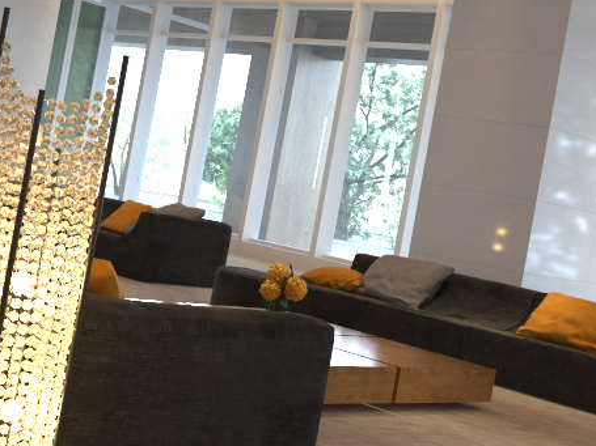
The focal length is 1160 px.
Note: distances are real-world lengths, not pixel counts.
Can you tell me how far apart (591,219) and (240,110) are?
7.08 m

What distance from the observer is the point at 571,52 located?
9757 mm

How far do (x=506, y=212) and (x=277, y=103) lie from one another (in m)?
6.46

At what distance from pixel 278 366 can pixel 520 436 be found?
97.5 inches

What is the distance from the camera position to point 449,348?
7306mm

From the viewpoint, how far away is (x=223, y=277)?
27.0 ft

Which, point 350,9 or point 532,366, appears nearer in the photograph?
point 532,366

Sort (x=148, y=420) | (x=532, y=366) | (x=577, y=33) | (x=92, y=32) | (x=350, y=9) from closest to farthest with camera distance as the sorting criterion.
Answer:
1. (x=148, y=420)
2. (x=532, y=366)
3. (x=577, y=33)
4. (x=350, y=9)
5. (x=92, y=32)

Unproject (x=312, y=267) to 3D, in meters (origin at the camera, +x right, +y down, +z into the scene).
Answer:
(0.19, 0.56, 14.75)

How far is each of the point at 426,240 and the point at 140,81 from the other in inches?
329

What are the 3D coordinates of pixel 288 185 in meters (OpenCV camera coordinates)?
(-0.12, -0.51, 15.52)

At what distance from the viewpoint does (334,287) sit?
329 inches

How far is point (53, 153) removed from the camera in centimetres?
215

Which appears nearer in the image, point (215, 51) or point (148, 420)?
point (148, 420)

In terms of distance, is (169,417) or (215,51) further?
(215,51)

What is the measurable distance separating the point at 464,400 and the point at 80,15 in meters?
13.6

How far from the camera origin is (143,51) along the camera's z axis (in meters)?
18.1

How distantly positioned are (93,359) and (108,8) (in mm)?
16174

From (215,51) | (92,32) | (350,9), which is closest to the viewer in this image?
(350,9)

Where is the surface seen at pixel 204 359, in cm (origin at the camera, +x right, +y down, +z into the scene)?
(-25, 36, 309)

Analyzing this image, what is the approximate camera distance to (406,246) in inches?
546

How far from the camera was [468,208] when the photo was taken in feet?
33.4

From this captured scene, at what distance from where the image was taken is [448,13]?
13791 mm
